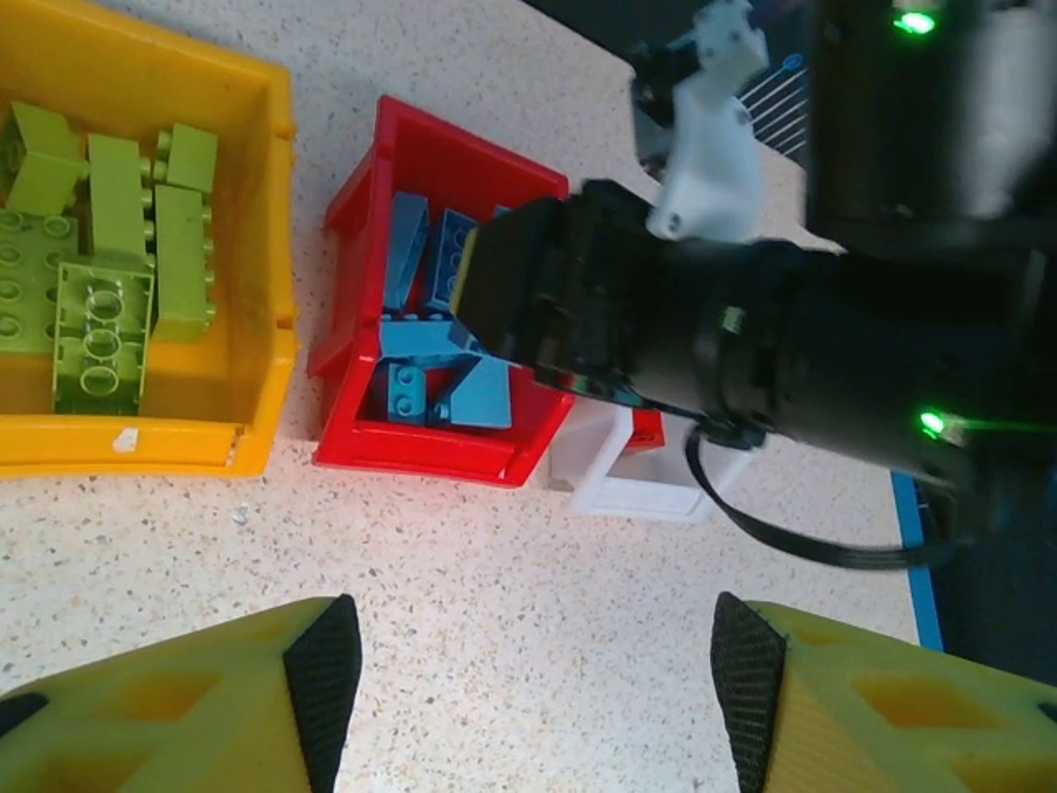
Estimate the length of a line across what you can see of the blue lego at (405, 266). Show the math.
True size ≈ 6.9 cm
Endpoints: (401, 310), (412, 193)
Size in pixels = sqrt((412 - 401)^2 + (310 - 193)^2) = 118 px
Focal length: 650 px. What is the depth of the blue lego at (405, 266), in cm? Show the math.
Depth = focal length * true size / size in pixels = 650 * 6.9 / 118 = 38.0 cm
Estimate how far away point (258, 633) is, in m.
0.08
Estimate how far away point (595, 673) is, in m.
0.40
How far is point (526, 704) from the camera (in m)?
0.37
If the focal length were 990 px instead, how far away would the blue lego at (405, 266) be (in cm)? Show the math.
Depth = focal length * true size / size in pixels = 990 * 6.9 / 118 = 57.9 cm
